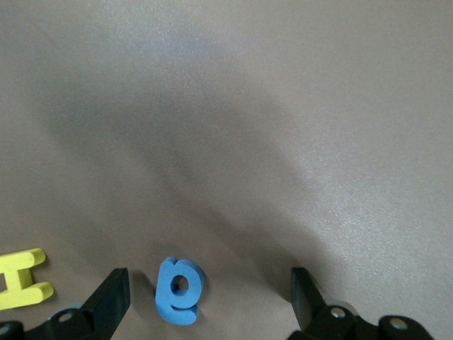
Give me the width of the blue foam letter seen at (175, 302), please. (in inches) Something like 0.9 inches.
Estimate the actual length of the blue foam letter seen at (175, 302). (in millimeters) 34 millimeters, roughly.
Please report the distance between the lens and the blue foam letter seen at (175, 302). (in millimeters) The camera is 143 millimeters from the blue foam letter seen at (175, 302).
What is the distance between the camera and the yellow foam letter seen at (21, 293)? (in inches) Approximately 5.9 inches.
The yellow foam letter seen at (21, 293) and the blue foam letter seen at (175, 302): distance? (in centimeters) Approximately 8.7 centimeters.
